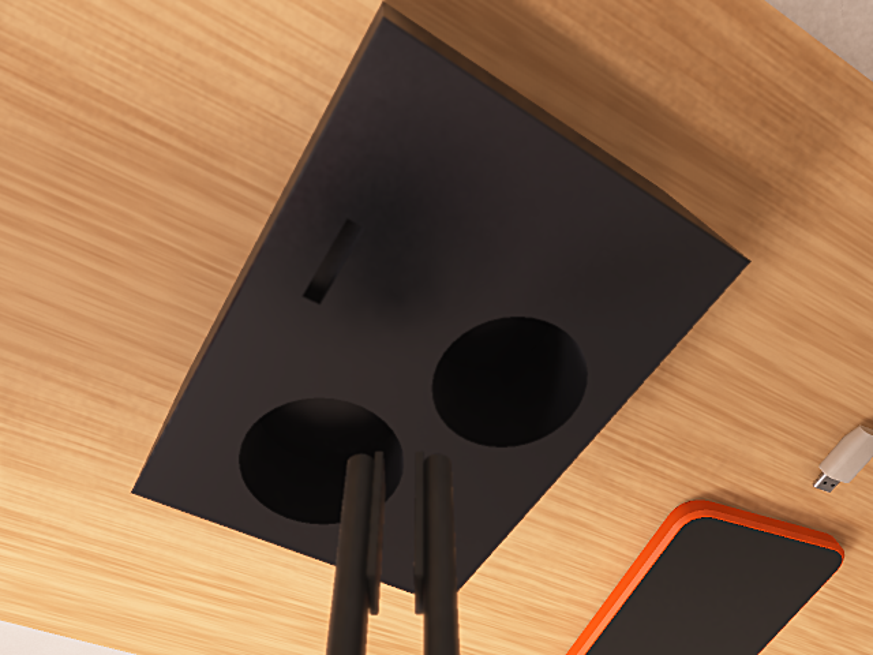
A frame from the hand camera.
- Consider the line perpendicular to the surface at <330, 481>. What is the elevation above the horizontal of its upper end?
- 0 degrees
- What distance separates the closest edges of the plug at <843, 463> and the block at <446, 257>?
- 4.6 inches
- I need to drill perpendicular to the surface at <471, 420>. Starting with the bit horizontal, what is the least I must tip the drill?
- 0 degrees
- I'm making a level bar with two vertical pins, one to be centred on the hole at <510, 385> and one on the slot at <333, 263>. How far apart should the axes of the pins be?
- 1.9 inches
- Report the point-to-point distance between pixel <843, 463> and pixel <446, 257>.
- 7.1 inches
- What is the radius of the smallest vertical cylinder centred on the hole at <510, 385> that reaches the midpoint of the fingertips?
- 1.0 inches
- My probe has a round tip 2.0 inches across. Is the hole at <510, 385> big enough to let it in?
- No
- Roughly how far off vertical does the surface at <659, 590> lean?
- 90 degrees
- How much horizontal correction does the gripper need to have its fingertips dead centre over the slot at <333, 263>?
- 1.1 inches
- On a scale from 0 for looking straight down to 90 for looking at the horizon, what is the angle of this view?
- 29 degrees
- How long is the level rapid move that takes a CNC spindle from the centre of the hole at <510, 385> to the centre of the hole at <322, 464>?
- 1.9 inches
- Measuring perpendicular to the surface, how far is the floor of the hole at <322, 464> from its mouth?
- 0.9 inches
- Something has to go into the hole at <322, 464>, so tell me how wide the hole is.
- 1.5 inches
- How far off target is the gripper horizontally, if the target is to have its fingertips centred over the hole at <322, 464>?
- 1.2 inches
